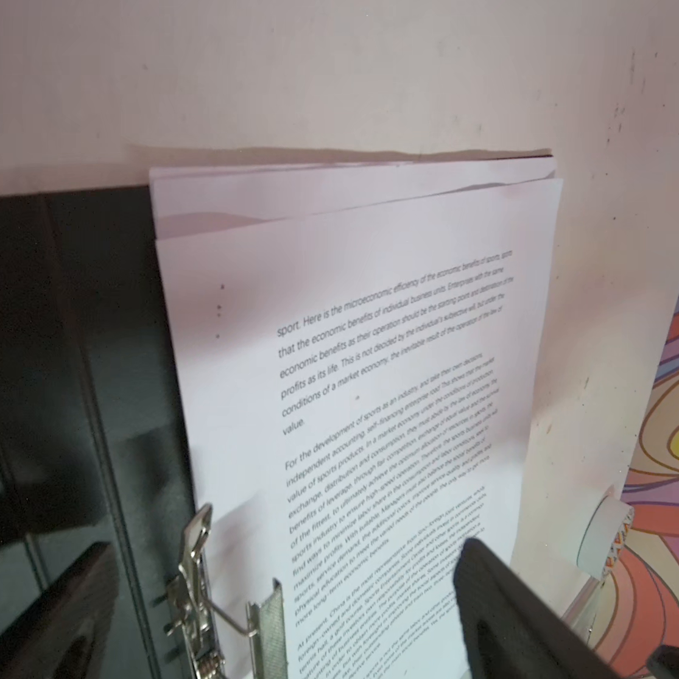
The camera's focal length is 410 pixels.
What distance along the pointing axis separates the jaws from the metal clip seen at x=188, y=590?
~2.0 cm

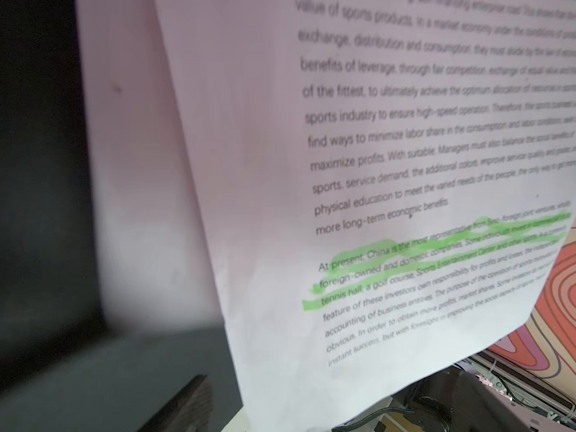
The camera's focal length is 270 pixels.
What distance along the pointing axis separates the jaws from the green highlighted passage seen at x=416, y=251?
~4.8 cm

